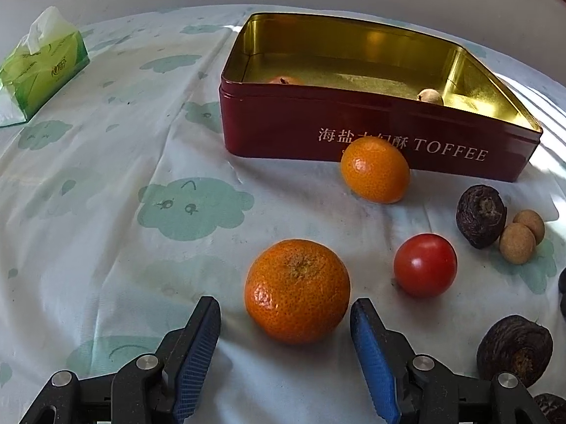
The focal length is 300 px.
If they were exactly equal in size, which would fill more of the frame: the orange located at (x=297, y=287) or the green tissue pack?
the orange
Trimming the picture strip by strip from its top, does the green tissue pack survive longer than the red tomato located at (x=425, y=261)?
no
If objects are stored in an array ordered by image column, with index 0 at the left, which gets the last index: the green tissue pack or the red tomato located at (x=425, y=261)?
the red tomato
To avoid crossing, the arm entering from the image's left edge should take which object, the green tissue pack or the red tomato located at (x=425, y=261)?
the green tissue pack
